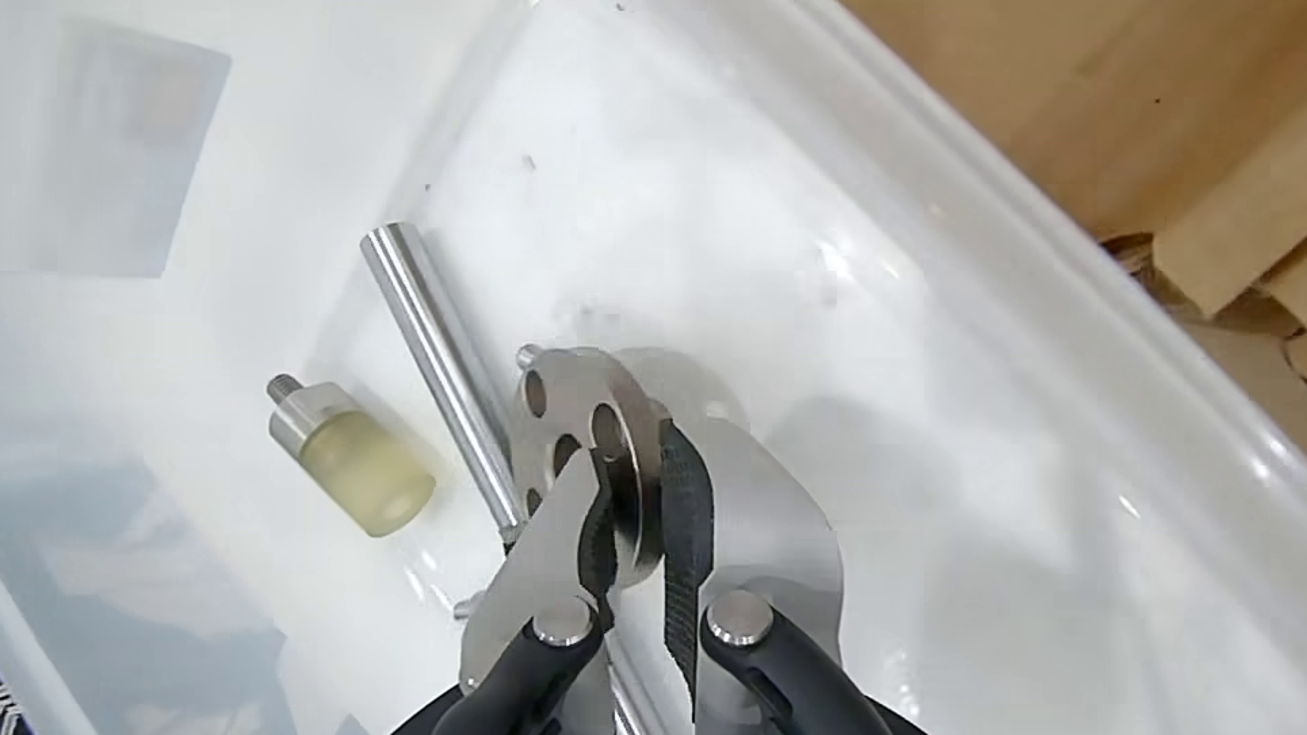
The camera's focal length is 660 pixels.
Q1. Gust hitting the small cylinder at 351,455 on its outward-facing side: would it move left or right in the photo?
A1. right

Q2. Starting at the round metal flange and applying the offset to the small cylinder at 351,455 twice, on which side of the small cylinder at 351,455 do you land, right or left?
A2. left

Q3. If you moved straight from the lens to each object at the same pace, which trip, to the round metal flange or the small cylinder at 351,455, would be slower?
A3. the small cylinder

